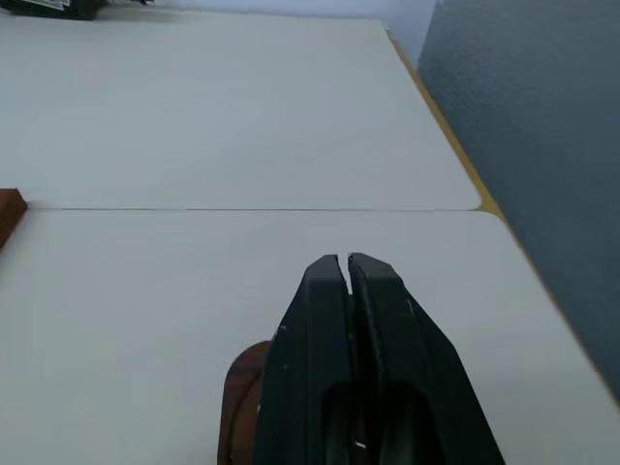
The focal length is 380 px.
Find the depth of the surface at 553,321. 0.199 m
How far back from the lens is the surface at 349,334? 0.064 m
Now find how far the surface at 525,102 is from the surface at 553,321. 0.300 m
depth of the surface at 305,296 0.072 m
